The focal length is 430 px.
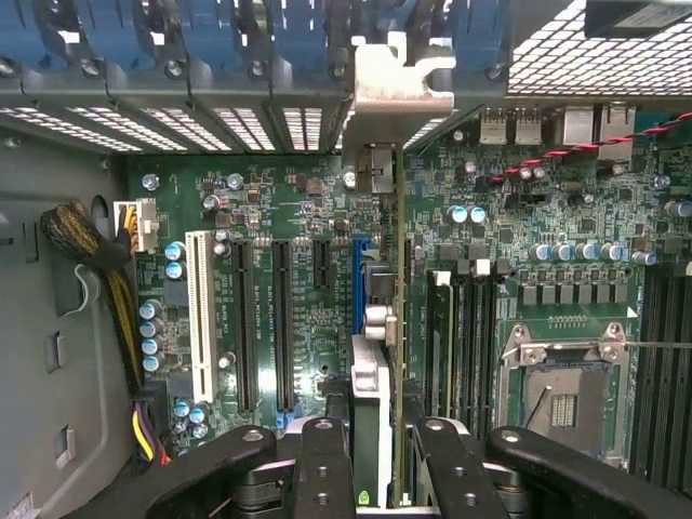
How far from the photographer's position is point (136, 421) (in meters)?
0.196

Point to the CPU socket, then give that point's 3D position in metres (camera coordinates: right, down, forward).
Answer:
(563, 388), at (0.123, 0.070, 0.237)

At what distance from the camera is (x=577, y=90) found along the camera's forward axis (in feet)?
0.582

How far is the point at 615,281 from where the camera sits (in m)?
0.235

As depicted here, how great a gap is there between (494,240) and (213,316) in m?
0.153

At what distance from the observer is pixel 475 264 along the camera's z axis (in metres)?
0.212

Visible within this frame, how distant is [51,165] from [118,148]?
34 mm

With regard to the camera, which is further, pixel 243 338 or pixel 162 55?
pixel 243 338

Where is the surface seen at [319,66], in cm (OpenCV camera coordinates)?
(-0.6, -4.9, 10.5)

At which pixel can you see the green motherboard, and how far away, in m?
(303,216), 0.219 m

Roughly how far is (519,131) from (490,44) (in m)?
0.121

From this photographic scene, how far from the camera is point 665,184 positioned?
229 mm

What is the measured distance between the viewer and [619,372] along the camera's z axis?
0.241 meters

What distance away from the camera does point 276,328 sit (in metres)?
0.223

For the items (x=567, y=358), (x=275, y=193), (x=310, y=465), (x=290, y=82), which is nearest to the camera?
(x=310, y=465)

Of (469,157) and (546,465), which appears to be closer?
(546,465)

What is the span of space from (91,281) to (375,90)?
0.139 meters

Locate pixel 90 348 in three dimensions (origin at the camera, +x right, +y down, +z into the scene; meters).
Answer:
(-0.112, 0.037, 0.185)

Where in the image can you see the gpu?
(380, 324)

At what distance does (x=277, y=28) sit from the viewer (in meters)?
0.094
